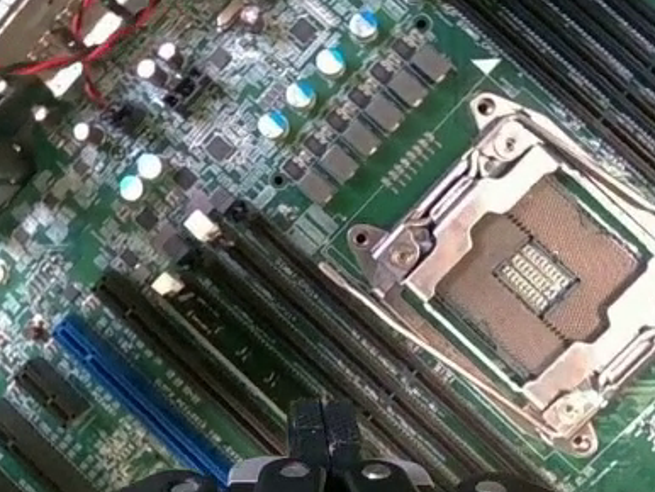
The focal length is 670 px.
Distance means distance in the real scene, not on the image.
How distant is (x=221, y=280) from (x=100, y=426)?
67 mm

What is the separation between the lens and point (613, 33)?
0.205 meters

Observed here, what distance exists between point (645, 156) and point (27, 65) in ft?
0.623

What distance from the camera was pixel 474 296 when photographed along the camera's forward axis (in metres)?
0.212

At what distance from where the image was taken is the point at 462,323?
21.3 centimetres

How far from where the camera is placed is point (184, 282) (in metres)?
0.211

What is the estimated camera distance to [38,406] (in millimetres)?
223

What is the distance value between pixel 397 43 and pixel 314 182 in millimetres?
51

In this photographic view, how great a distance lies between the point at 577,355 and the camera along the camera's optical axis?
0.210 m

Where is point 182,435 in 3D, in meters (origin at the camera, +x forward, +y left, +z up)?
(0.211, 0.046, -0.060)

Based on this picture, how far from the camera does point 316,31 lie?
0.211 meters

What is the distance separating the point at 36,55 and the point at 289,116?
81 mm

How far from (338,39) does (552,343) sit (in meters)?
0.116

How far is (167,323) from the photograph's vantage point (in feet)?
0.704

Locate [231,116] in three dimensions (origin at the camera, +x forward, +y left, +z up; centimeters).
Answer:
(21.4, 3.1, 4.2)

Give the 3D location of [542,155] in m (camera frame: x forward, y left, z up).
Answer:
(0.203, -0.063, 0.027)

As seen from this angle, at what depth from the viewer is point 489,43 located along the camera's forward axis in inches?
8.27

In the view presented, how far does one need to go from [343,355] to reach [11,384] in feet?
0.378
